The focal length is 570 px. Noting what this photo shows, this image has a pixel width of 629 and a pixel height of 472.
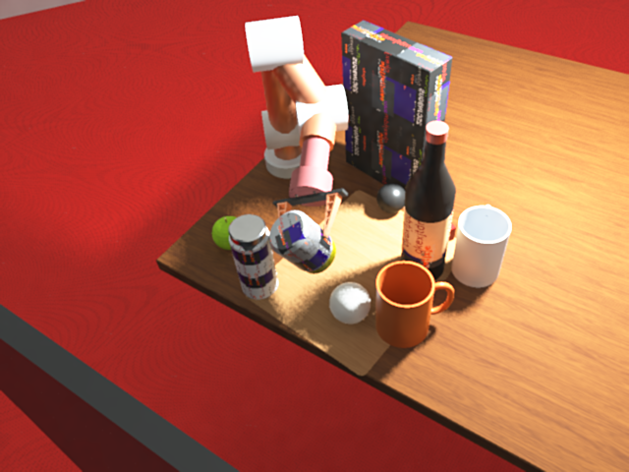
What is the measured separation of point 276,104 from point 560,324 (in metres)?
0.606

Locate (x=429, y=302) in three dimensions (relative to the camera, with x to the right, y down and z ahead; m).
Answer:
(0.170, 0.097, 0.843)

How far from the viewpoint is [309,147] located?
37.18 inches

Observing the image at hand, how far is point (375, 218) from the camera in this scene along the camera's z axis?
1.097 meters

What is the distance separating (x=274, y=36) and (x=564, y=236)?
61.6cm

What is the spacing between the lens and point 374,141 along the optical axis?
1.099 m

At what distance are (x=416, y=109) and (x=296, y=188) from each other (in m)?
0.249

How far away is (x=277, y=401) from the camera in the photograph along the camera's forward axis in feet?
5.970

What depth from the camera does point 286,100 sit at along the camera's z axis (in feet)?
3.357

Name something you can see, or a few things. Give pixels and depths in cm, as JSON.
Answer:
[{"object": "mug", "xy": [478, 255], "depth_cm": 91.4}, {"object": "ball", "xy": [350, 303], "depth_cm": 89.6}]

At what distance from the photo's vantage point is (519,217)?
1.073 metres

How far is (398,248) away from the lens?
3.423ft

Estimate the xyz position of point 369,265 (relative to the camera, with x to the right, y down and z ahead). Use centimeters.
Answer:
(9.7, 5.2, 102.2)

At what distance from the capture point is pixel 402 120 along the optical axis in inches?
39.65

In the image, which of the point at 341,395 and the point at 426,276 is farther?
the point at 341,395

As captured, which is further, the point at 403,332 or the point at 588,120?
the point at 588,120

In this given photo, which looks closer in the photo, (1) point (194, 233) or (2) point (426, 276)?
(2) point (426, 276)

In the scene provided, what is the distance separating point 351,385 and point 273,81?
115.8 cm
